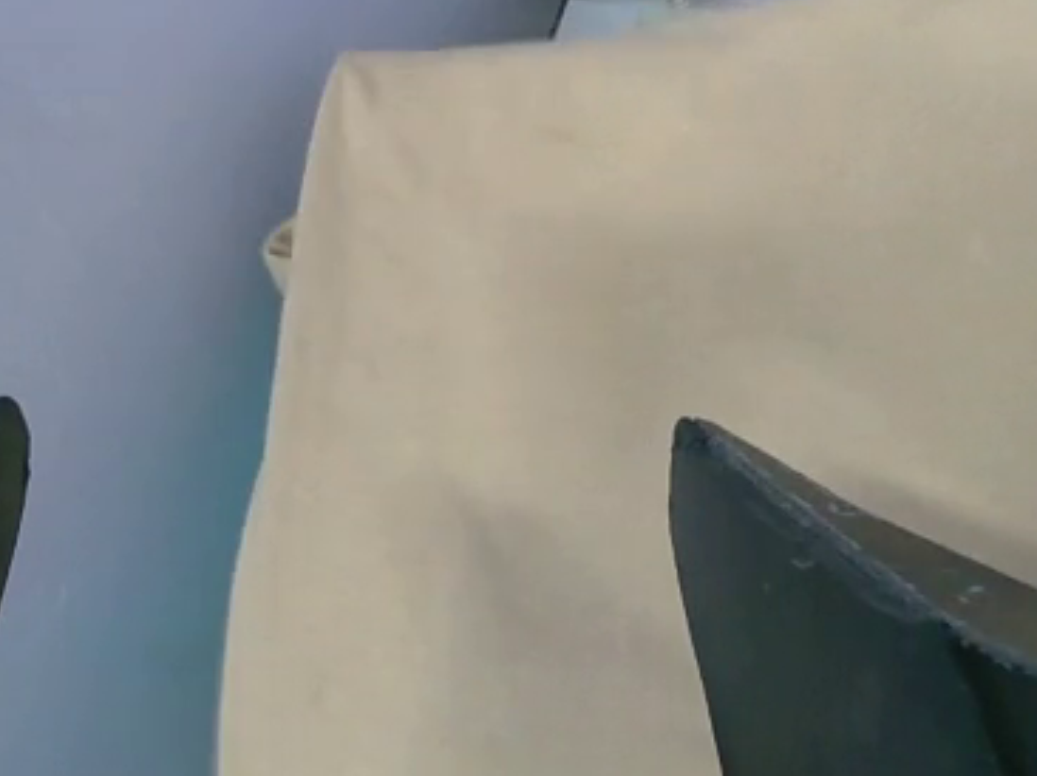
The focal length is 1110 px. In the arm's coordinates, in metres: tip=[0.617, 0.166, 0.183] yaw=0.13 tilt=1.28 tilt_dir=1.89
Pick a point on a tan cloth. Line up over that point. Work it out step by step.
Tan cloth: at (950, 236)
Spot straight below the gripper: (619, 533)
Offset right in the picture ~ 0.069 m
Offset up in the picture ~ 0.049 m
Picture right, in the arm's axes = (cos(yaw), sin(yaw)) = (cos(0.13), sin(0.13)) = (0.992, 0.130)
Picture up, in the arm's axes = (-sin(yaw), cos(yaw)) = (-0.130, 0.992)
Move = offset right * picture right + offset up * picture up = 0.069 * (0.992, 0.130) + 0.049 * (-0.130, 0.992) = (0.062, 0.058) m
Goal = tip + move = (0.617, 0.166) + (0.062, 0.058) = (0.679, 0.224) m
Length of the move = sqrt(0.062**2 + 0.058**2) = 0.085 m
Lined up already (within 0.02 m)? 0.085 >= 0.02, so no
